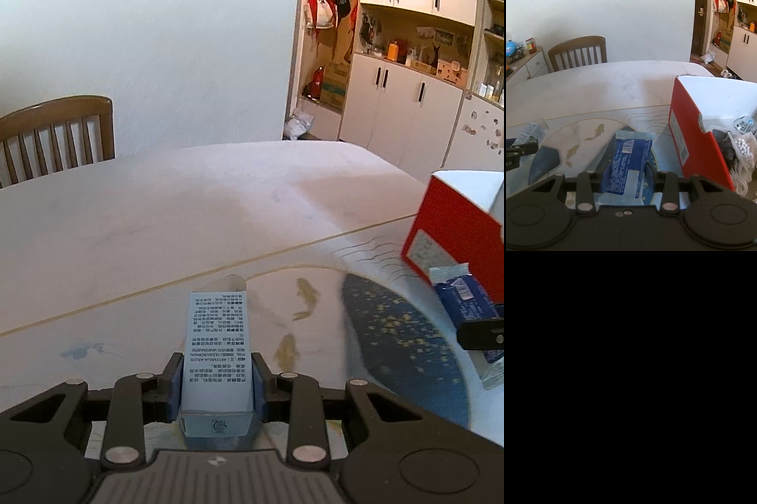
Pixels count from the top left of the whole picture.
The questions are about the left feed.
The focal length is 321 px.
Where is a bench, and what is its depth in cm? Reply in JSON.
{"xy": [91, 238], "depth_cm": 36.5}
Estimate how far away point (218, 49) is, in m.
0.90
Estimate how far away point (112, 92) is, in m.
0.87
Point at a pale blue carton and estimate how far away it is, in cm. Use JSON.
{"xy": [217, 354], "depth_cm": 13.9}
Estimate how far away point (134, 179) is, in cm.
46.9
